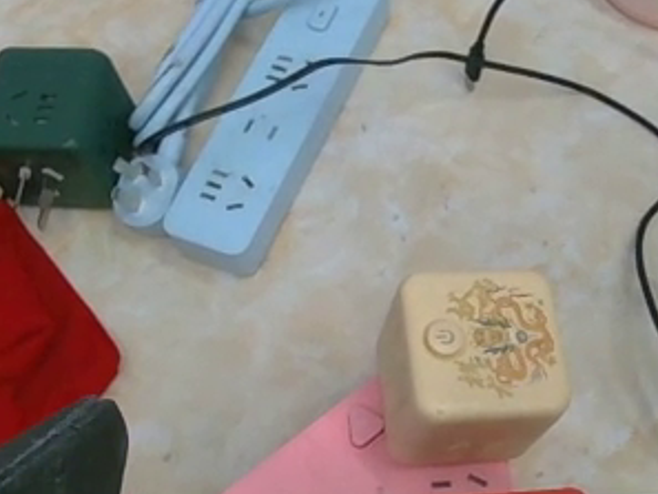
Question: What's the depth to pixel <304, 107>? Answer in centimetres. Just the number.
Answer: 46.3

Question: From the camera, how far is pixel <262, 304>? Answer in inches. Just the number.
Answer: 17.6

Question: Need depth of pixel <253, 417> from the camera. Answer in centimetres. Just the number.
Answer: 42.2

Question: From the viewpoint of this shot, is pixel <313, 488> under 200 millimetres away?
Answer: No.

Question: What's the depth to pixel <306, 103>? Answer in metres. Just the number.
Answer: 0.463

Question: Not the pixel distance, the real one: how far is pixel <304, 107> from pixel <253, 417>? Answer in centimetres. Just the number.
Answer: 14.9

